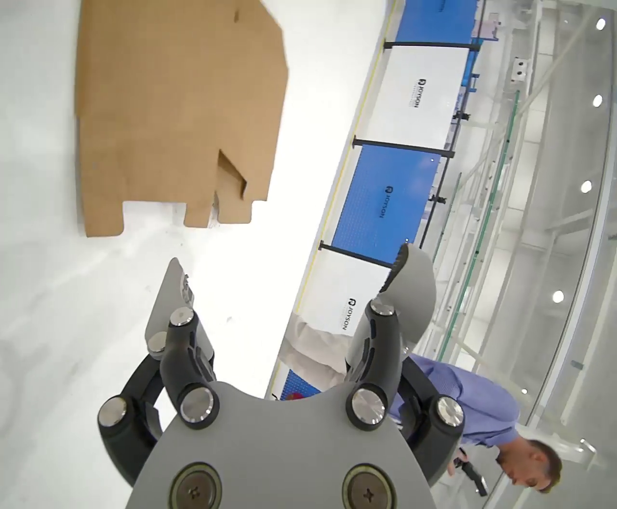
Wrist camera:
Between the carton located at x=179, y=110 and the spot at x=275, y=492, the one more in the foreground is the spot at x=275, y=492.
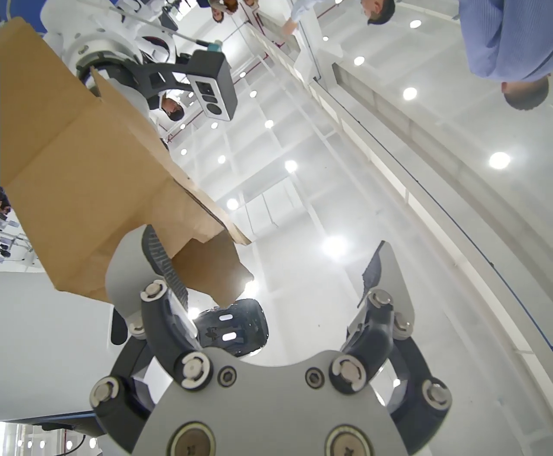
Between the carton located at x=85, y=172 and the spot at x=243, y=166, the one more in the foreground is the carton located at x=85, y=172.
